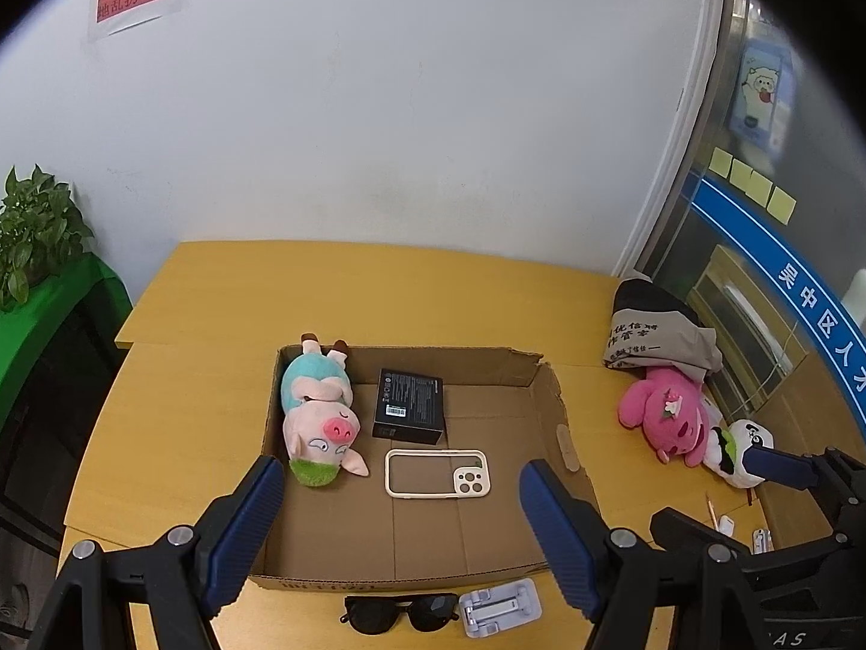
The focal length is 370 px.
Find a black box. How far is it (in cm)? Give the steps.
Location: (410, 400)
Edges: (406, 441), (415, 374)
Apparent span = √((415 − 406)² + (441 − 374)²) = 68 px
True span ≈ 10.6 cm
Depth = focal length × true span ÷ apparent span = 370 × 10.6 ÷ 68 = 57.7 cm
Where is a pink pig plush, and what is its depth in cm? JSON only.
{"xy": [667, 403], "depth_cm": 53.3}
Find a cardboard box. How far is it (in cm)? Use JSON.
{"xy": [343, 536], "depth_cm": 43.7}
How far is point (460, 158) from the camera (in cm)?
77.5
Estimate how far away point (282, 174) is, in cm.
78.7
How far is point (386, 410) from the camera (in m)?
0.53
